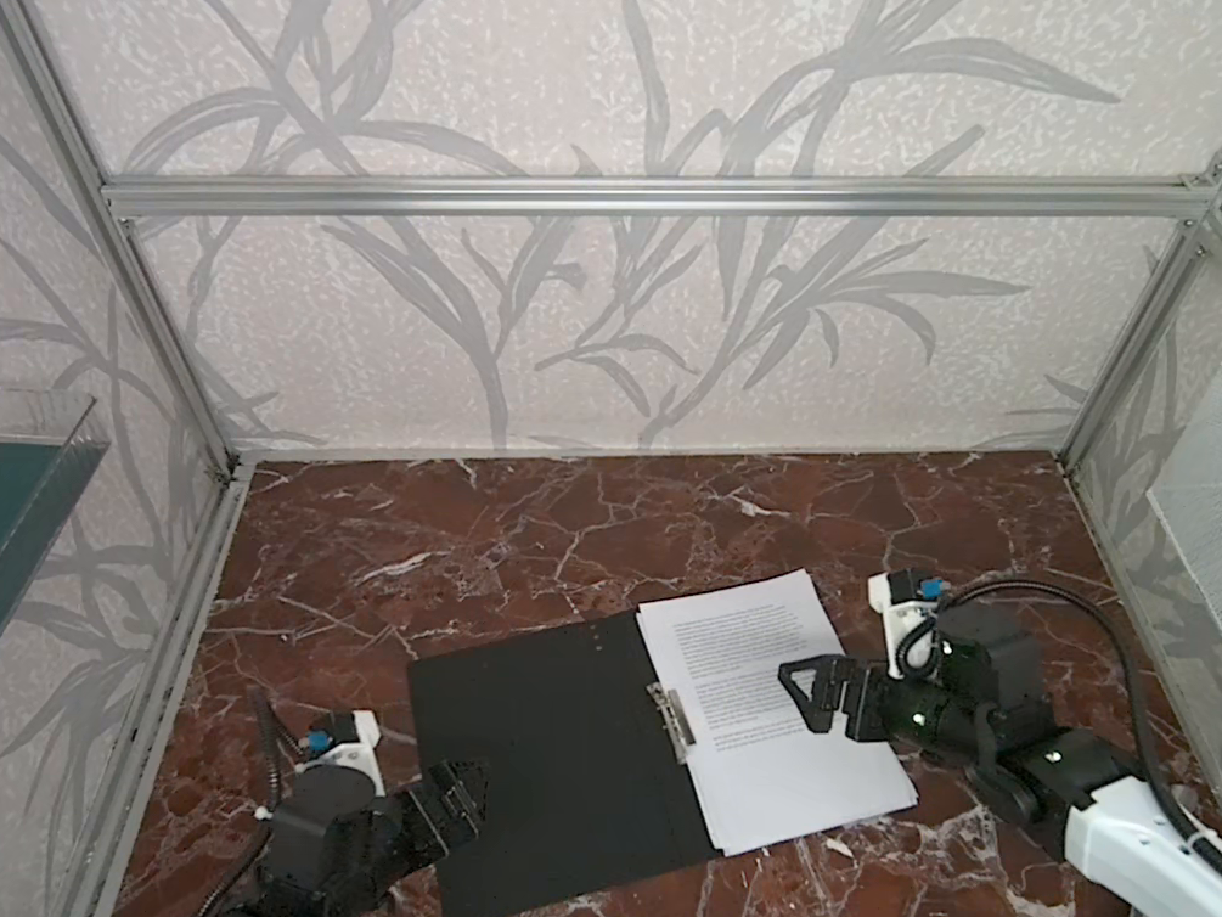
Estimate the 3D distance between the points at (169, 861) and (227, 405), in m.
0.598
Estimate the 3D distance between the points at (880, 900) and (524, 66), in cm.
88.4
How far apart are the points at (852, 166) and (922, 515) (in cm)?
45.2
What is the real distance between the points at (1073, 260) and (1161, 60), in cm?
22.8
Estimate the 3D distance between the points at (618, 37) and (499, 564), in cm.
59.7
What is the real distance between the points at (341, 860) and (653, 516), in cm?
65.3
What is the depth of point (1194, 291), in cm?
103.8
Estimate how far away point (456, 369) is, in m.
1.167
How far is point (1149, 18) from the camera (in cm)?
85.4
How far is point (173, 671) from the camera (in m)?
1.050
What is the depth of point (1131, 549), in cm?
117.7
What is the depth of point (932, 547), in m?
1.150
